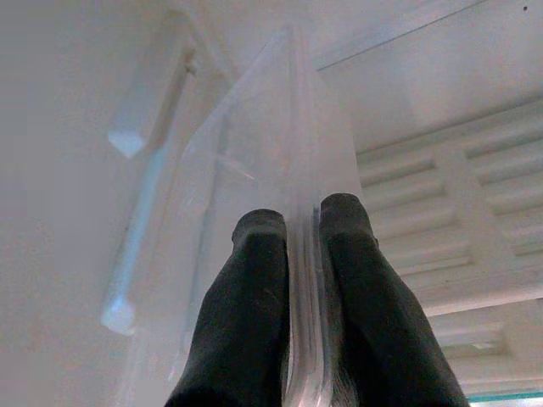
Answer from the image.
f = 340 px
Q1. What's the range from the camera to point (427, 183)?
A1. Roughly 33.3 centimeters.

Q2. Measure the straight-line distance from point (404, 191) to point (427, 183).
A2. Around 2.3 centimeters.

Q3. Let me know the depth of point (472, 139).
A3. Point (472, 139) sits about 33.6 centimeters away.

